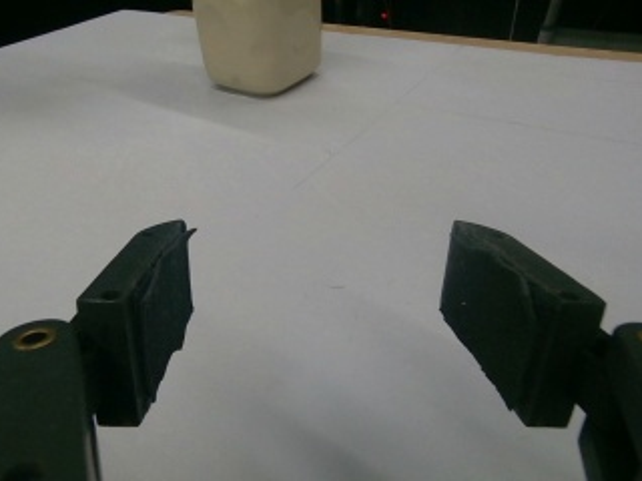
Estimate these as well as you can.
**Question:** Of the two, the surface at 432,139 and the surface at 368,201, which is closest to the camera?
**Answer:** surface at 368,201

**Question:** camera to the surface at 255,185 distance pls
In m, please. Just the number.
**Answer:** 0.243

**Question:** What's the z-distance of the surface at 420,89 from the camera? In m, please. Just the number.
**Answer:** 0.344

